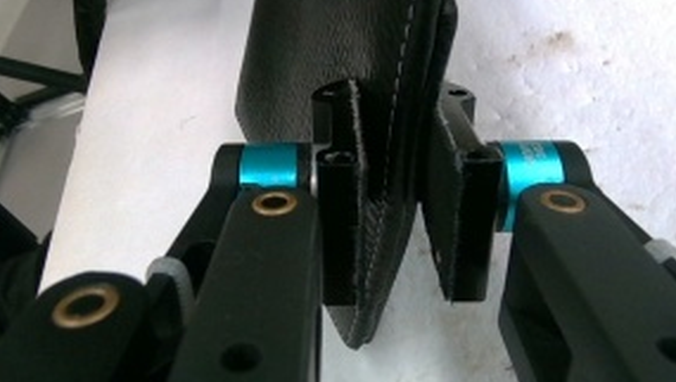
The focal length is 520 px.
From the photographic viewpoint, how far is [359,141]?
92 millimetres

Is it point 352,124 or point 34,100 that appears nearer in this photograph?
point 352,124

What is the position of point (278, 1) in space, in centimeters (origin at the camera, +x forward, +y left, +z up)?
(15.0, 1.8, 5.6)

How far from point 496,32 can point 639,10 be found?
48mm

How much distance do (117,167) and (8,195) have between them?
5.785ft

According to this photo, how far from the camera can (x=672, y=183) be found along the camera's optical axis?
0.445 ft

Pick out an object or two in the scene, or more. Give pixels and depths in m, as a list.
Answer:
- pouch [333,22]: 0.117 m

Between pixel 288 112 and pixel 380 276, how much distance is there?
0.226 ft

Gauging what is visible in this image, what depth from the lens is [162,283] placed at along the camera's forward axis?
69 mm

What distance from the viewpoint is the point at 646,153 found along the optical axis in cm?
14.3

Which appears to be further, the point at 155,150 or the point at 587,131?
the point at 155,150

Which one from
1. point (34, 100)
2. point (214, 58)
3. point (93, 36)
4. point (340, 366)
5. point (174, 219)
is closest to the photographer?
point (340, 366)

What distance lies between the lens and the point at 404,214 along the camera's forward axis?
0.104 m

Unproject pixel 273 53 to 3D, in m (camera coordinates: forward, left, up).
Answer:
(0.159, 0.020, 0.043)

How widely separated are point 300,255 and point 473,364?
0.081 meters

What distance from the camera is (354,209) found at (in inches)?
3.38

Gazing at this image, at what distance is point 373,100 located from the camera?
101 millimetres

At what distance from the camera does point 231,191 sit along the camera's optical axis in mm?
90
